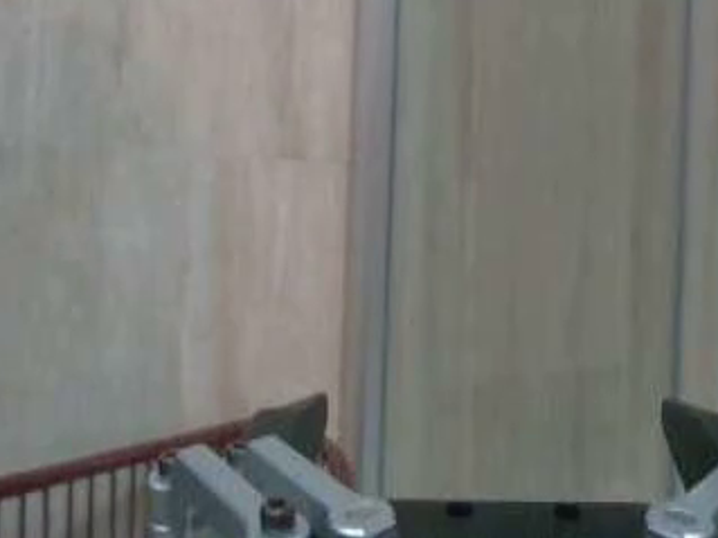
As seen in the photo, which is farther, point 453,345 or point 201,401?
point 453,345

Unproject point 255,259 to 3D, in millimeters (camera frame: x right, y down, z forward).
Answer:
(-103, -9, 787)

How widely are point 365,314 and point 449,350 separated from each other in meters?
0.158

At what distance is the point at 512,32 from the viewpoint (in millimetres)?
867

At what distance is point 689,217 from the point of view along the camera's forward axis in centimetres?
124.3

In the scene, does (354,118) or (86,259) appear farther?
(354,118)

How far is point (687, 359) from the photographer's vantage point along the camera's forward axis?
1252mm

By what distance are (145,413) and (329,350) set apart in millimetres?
201

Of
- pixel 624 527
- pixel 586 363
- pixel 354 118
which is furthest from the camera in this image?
pixel 586 363

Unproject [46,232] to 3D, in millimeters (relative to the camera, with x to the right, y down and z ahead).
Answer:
(-266, -26, 678)

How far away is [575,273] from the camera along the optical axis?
3.518 ft

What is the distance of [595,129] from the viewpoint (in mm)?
1086

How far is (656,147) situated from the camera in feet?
3.865

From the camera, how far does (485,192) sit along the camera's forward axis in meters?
0.964

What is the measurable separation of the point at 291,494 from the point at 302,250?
2.204 ft

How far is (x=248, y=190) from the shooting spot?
2.557 ft

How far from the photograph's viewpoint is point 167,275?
738 millimetres

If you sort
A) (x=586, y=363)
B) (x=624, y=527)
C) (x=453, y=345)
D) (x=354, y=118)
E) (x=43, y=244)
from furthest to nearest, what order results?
(x=586, y=363), (x=453, y=345), (x=354, y=118), (x=43, y=244), (x=624, y=527)

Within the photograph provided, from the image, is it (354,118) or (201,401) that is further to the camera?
(354,118)

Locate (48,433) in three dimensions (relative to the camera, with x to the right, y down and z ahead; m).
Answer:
(-0.264, 0.104, 0.692)

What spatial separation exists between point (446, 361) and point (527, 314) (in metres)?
0.154

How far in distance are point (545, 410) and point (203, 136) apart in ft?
1.886

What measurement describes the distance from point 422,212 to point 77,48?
40.4 cm
